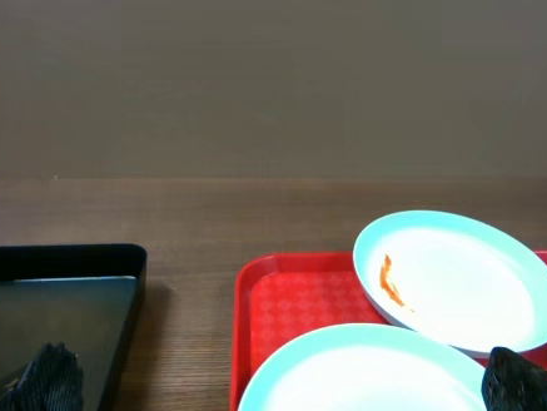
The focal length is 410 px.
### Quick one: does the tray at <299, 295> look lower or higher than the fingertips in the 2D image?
higher

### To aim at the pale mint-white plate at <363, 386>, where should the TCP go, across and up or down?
0.058 metres to the right, then 0.155 metres down

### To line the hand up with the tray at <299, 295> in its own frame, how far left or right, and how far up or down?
0.016 metres to the right, then 0.151 metres down

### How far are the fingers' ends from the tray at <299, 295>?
0.284 metres

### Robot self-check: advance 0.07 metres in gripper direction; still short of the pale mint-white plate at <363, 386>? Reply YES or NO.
YES

